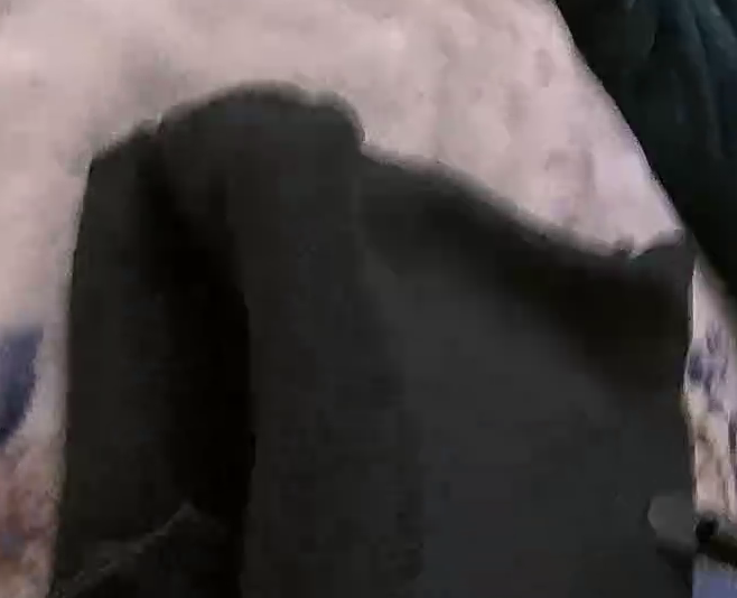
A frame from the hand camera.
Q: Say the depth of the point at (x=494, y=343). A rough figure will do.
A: I'd estimate 19 cm.
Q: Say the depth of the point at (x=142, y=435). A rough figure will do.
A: I'd estimate 12 cm.
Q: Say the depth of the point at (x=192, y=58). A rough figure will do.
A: I'd estimate 16 cm.
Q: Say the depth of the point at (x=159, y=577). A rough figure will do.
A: I'd estimate 11 cm.
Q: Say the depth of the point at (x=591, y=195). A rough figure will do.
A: I'd estimate 28 cm.
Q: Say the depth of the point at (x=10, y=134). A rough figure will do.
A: I'd estimate 13 cm.
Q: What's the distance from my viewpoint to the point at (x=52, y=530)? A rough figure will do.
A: Depth: 11 cm.
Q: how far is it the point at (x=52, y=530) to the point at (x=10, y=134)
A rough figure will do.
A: It's about 8 cm.
